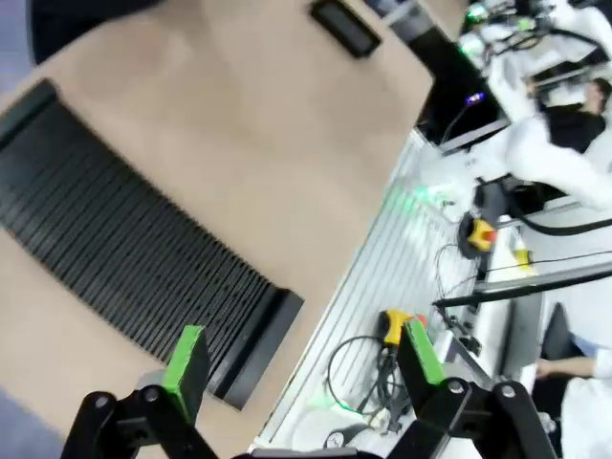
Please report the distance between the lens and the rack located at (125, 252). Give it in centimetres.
38.6 cm

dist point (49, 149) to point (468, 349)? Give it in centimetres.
112.6 cm

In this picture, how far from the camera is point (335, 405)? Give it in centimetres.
68.1 cm

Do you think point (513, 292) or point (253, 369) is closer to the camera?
point (253, 369)

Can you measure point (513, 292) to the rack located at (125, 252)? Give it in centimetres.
76.6 cm

